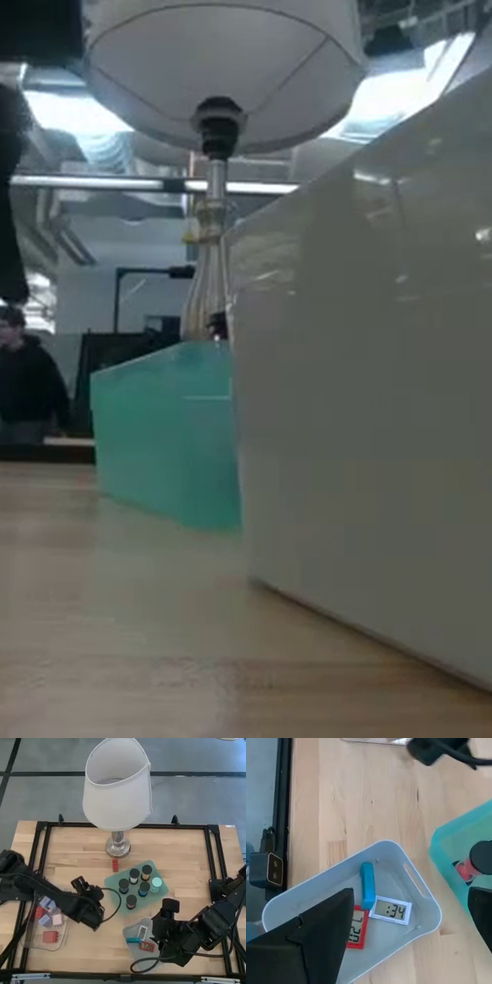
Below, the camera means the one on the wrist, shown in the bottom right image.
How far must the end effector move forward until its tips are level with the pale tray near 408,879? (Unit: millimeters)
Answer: 207 mm in the pointing direction.
